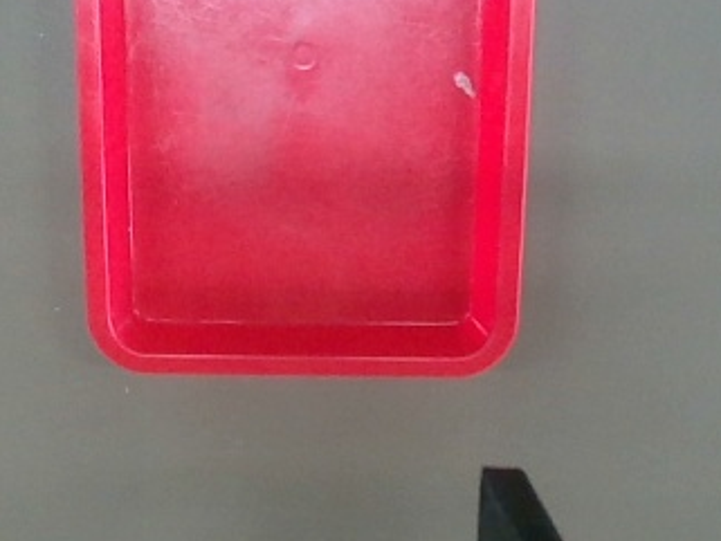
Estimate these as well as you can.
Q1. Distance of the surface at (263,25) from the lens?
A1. 51.5 cm

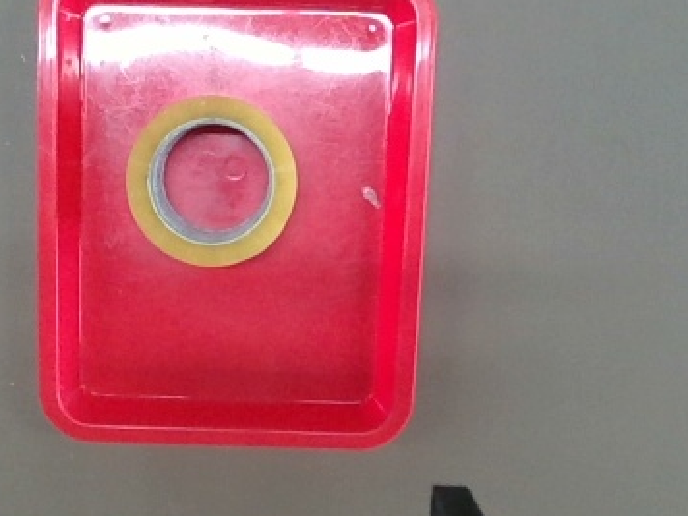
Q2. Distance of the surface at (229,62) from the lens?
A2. 51.6 cm

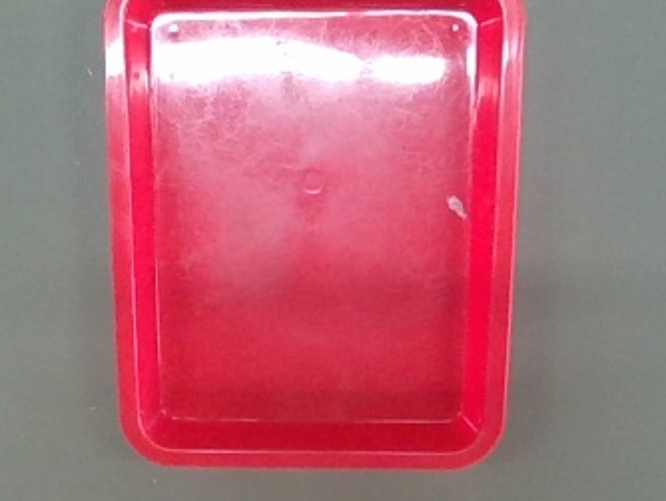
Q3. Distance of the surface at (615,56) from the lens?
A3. 52.3 cm

